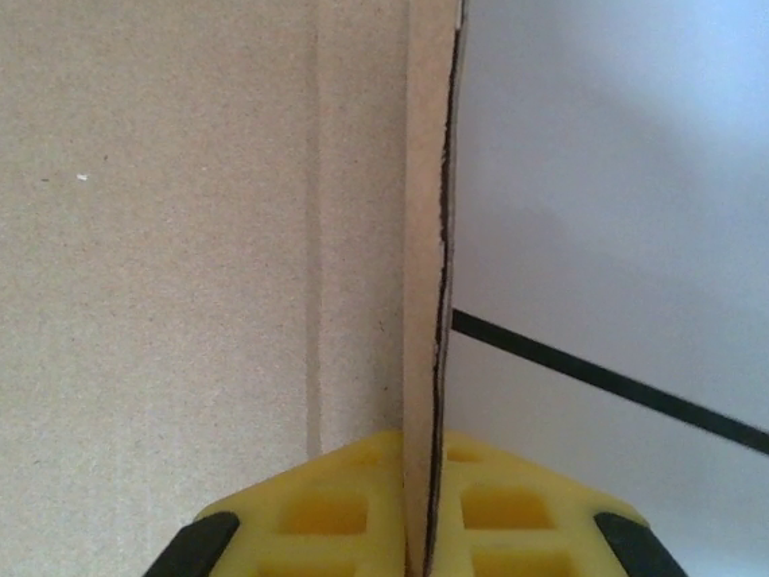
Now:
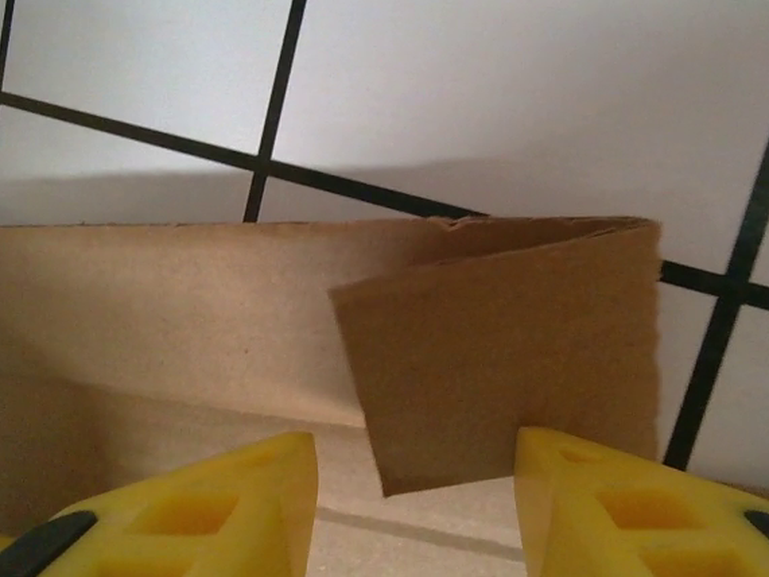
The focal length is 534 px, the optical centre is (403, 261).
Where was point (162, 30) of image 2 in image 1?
out of view
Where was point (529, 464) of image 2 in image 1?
on the gripper
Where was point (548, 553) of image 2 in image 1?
on the gripper
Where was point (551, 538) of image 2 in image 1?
on the gripper
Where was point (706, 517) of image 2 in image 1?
on the gripper
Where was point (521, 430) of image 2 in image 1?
on the gripper
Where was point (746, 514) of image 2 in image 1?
on the gripper
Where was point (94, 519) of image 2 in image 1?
on the gripper
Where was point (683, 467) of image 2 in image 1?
on the gripper
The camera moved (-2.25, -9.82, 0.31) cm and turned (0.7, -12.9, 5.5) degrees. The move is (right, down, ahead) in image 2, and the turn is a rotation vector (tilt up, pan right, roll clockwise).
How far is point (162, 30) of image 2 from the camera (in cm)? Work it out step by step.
Same point in image 1: out of view, so can't triangulate
Estimated depth: about 13.5 cm
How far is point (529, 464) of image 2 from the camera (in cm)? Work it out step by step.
Same point in image 1: it moves with the camera, so can't triangulate
Estimated depth: about 8.2 cm
